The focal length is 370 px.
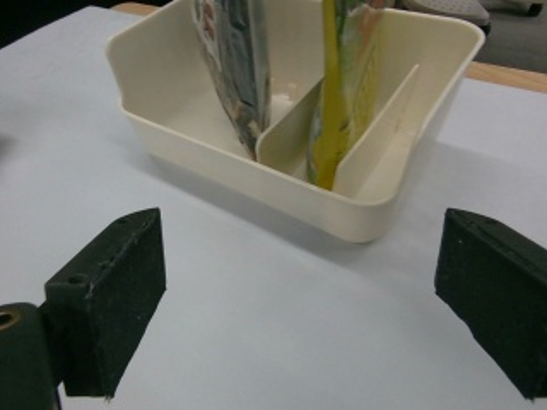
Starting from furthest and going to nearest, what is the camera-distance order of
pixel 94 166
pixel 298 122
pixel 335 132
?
pixel 94 166 → pixel 298 122 → pixel 335 132

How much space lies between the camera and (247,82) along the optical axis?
0.683ft

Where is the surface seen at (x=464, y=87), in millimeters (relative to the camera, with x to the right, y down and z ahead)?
(177, -109, 344)

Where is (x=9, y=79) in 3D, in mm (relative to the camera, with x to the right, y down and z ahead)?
(-315, -150, 436)

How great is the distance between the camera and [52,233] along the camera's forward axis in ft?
0.879

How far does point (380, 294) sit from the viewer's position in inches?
8.50

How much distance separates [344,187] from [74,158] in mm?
242

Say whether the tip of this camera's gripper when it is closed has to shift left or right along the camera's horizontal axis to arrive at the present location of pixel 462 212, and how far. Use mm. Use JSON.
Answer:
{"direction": "right", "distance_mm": 39}

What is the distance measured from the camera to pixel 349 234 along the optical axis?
0.226m

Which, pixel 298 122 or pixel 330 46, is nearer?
pixel 330 46

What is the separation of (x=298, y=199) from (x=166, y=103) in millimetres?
174

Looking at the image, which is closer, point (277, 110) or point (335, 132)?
point (335, 132)

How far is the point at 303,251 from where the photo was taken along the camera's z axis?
0.240 meters

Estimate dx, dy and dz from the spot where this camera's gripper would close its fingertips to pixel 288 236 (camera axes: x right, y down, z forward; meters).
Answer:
(0.002, 0.015, 0.136)

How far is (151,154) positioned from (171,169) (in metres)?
0.031

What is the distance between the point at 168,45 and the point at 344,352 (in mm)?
270

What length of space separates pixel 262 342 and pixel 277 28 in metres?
0.251

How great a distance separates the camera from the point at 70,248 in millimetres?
257

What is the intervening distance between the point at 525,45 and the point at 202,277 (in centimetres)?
182.3

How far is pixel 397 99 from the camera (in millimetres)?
247

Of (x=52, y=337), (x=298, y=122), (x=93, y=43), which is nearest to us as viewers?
(x=52, y=337)

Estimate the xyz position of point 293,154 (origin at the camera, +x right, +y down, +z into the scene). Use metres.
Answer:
(0.014, -0.036, 0.267)

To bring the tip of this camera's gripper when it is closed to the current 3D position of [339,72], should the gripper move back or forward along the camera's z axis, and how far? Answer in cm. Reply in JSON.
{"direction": "forward", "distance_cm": 3.7}

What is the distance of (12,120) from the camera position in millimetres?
375

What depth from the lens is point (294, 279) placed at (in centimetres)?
22.7

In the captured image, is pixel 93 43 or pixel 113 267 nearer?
pixel 113 267

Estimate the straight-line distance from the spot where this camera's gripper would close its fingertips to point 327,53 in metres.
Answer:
0.070
